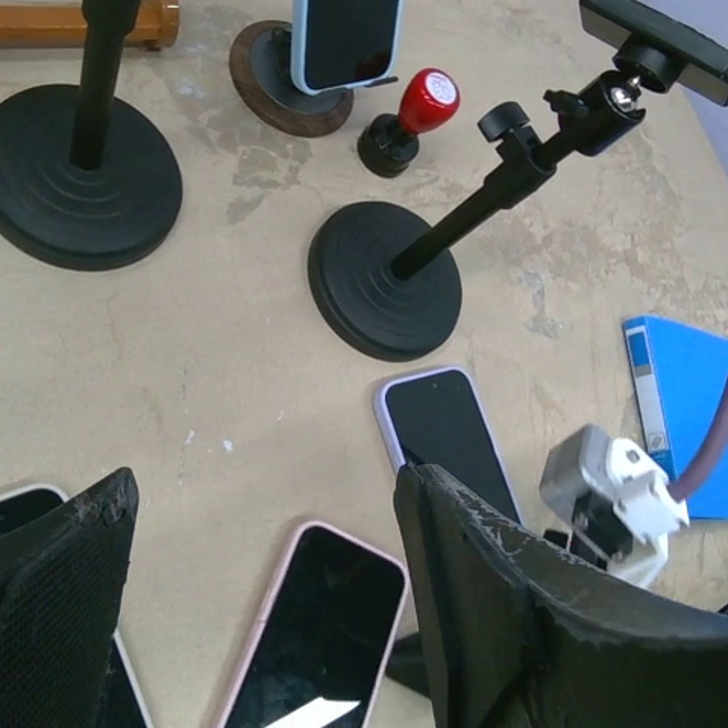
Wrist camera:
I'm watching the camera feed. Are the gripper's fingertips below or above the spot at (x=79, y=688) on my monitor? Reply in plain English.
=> In the camera image, the gripper's fingertips are above the spot at (x=79, y=688).
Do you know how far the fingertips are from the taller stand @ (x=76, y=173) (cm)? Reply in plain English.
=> Measured at the fingertips, my distance to the taller stand @ (x=76, y=173) is 26.8 centimetres.
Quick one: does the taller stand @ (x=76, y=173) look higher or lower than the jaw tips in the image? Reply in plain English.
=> In the image, the taller stand @ (x=76, y=173) appears higher than the jaw tips.
